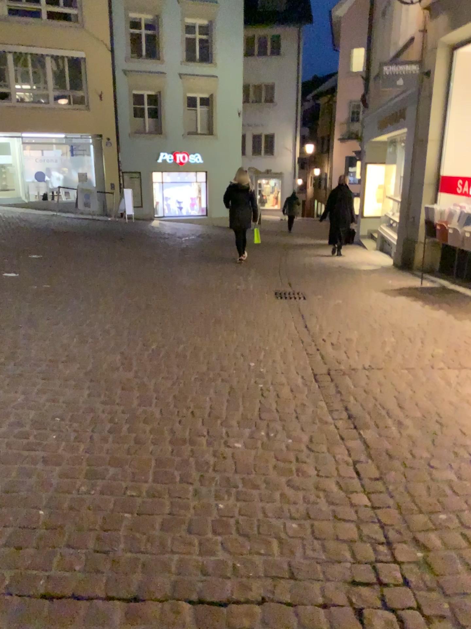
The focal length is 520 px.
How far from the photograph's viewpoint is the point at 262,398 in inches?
124

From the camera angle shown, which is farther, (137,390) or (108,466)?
(137,390)

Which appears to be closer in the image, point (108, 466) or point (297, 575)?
point (297, 575)

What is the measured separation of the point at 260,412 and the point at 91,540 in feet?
4.28

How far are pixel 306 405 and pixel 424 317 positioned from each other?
2.39 meters

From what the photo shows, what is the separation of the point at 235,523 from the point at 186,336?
236 centimetres

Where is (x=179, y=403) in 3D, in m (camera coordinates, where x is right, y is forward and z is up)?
(-0.33, 3.03, -0.56)

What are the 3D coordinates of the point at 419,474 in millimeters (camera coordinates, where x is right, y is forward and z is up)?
(858, 2396, -772)

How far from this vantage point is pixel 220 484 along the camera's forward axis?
2.27 metres

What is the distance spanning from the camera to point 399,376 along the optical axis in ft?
11.6

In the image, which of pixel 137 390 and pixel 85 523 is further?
pixel 137 390

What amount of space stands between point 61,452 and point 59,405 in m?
0.53

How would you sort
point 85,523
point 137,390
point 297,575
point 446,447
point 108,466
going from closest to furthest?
point 297,575 → point 85,523 → point 108,466 → point 446,447 → point 137,390

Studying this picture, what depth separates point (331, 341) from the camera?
4.27 meters

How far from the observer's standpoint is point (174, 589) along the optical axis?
1.67 m

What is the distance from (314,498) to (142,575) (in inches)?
31.7

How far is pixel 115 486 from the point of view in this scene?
7.21 feet

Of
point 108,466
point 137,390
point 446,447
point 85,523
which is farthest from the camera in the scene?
point 137,390

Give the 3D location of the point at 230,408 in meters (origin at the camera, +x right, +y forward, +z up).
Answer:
(-0.02, 3.01, -0.58)

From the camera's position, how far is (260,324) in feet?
15.5

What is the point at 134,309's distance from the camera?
497 cm

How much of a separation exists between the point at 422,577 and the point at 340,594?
0.32 metres

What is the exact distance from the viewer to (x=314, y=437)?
2723mm
